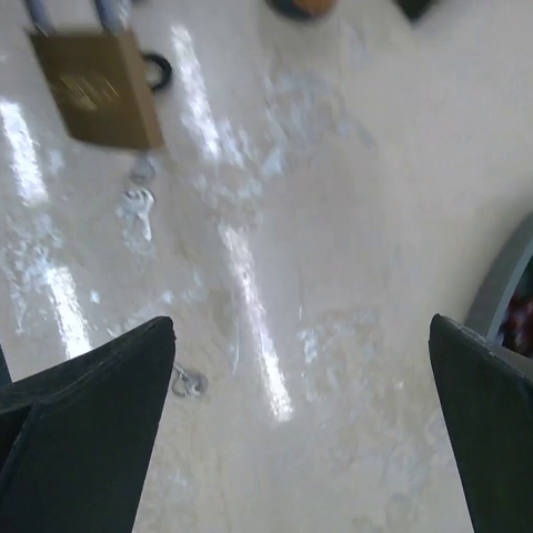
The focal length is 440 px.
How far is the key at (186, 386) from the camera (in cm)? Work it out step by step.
Real size ≈ 2.3 cm
Opposite edges: (183, 397), (193, 370)
Size in the image = √((193 - 183)² + (397 - 370)²) = 29 px
Distance from the camera = focal length · real size / size in the image = 440 · 2.3 / 29 = 34.9 cm
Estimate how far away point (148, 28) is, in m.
0.350
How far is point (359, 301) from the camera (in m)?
0.396
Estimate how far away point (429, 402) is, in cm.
41.4
